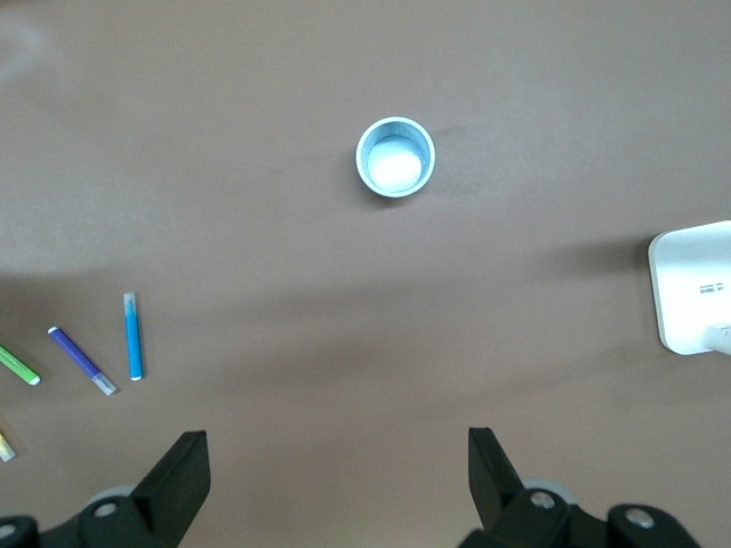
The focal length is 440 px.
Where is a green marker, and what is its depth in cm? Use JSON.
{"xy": [16, 365], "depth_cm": 66.7}
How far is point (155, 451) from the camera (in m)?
0.68
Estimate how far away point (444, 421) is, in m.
0.64
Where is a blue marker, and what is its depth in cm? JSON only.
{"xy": [130, 303], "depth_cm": 64.7}
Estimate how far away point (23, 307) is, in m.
0.67
